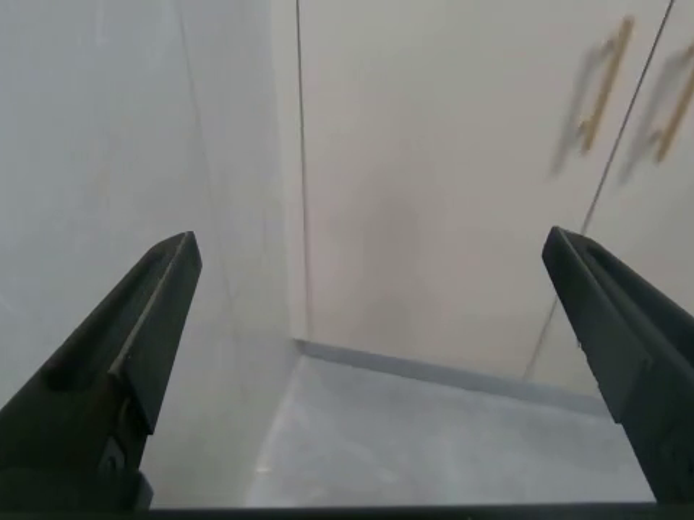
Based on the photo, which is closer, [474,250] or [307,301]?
[474,250]

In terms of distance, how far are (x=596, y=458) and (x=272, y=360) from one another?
61.1 centimetres

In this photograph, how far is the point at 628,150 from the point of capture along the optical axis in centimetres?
58.2

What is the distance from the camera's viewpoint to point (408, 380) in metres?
0.971

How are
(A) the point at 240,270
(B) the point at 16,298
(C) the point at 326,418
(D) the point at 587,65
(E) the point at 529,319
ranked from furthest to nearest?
(C) the point at 326,418
(E) the point at 529,319
(A) the point at 240,270
(D) the point at 587,65
(B) the point at 16,298

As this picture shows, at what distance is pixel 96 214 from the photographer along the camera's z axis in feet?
1.194

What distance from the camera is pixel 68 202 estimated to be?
333 mm

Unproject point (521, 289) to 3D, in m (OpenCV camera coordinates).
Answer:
(0.271, 0.047, 0.738)

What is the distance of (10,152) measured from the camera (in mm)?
279

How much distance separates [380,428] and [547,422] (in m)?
0.320

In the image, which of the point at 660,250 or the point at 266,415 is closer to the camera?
the point at 660,250

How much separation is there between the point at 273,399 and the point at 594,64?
0.706m

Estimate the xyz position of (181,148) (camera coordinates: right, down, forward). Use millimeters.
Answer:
(-165, -112, 470)

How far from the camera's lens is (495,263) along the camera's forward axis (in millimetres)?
719

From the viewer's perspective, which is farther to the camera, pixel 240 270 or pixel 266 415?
pixel 266 415

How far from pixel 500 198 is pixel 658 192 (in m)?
0.192

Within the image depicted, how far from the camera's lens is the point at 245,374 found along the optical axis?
70.4 cm

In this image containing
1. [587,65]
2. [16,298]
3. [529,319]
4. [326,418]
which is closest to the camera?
[16,298]

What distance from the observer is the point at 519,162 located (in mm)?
621

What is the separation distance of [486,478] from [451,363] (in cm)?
20.5

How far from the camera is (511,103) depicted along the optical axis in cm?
58.0

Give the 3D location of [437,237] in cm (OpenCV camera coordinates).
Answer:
(13.6, -3.3, 71.6)

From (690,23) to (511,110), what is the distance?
19.0cm
